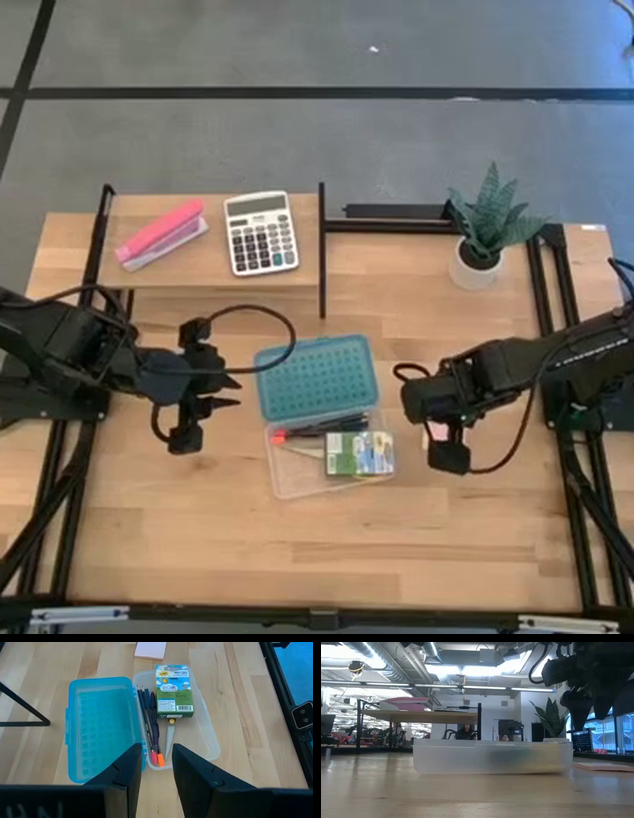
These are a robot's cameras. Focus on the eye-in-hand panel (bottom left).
Compute the distance along the gripper's forward axis from the finger tips to the pencil at (149,729). A rough figure will do. Reply in plain English. The along-axis distance from the fingertips to the pencil at (149,729) works out to 24 centimetres.
Left or right: which way must the jaws travel to line up with the tray at (208,740)? Reply in plain English. To line up with the tray at (208,740), the gripper must shift right.
From the wrist camera, does the yellow-green crayon box at (173,691) show up left or right of the gripper? Reply in plain English. To reach the yellow-green crayon box at (173,691), the hand has to go right.
